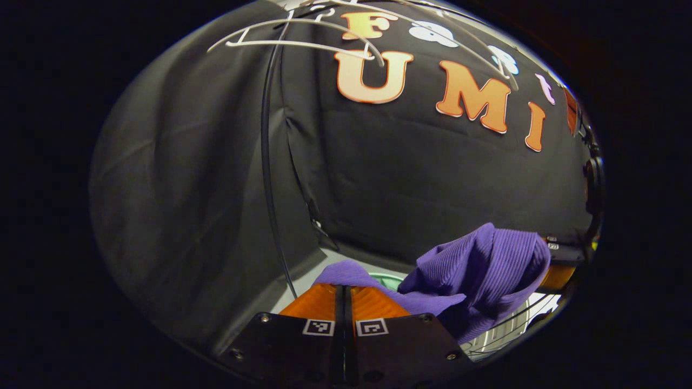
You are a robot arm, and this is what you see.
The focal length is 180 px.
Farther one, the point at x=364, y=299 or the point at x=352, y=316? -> The point at x=364, y=299.
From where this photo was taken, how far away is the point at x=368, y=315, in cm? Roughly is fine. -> 7 cm.
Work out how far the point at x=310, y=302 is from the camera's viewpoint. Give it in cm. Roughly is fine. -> 9 cm.
